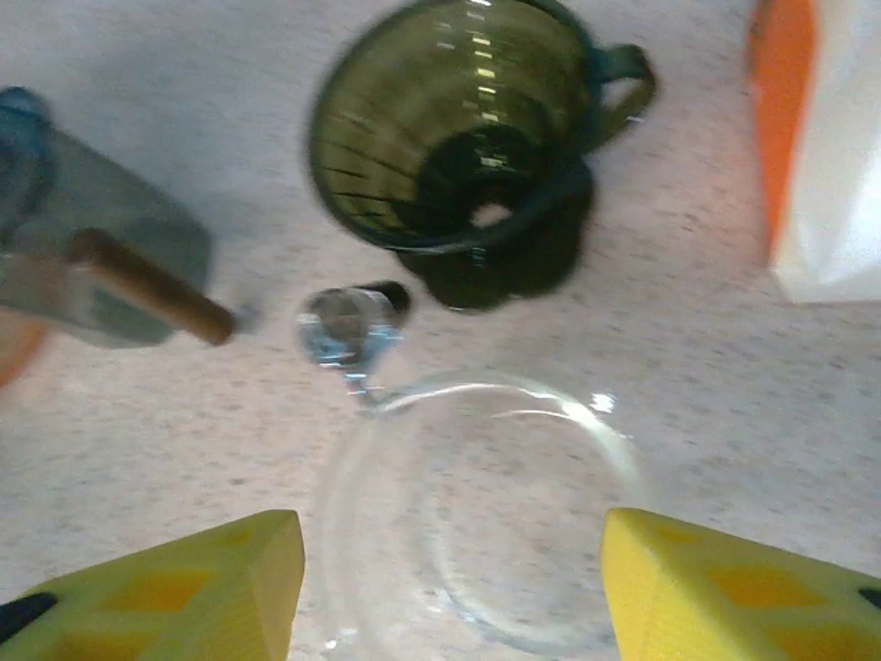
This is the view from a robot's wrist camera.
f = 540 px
Q1. If the robot visits the dark handle @ (622,62) first and then the wooden handle @ (117,267), which way does it travel between them, left or right?
(a) left
(b) right
A1. a

Q2. If the gripper were directly over the wooden handle @ (117,267) but should be over the dark handle @ (622,62), which way should it shift to correct the error, left or right?
(a) right
(b) left
A2. a

Q3. If you slide a sheet of paper up over the printed photo from its bottom edge, which of the dark handle @ (622,62) or the wooden handle @ (117,267) gets hidden first?
(a) the wooden handle
(b) the dark handle
A3. a

